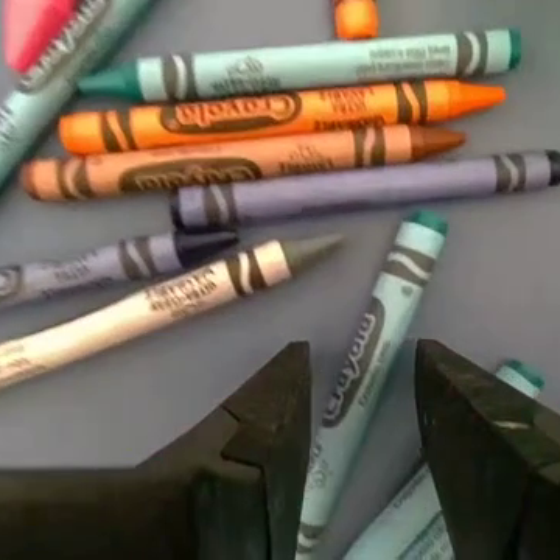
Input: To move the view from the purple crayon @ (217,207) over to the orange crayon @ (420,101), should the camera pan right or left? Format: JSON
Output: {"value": "right"}
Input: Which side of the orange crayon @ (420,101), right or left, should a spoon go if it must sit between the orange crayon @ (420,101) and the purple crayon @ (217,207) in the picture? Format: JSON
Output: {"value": "left"}
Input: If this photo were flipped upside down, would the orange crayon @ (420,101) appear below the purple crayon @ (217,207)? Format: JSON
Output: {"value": "yes"}
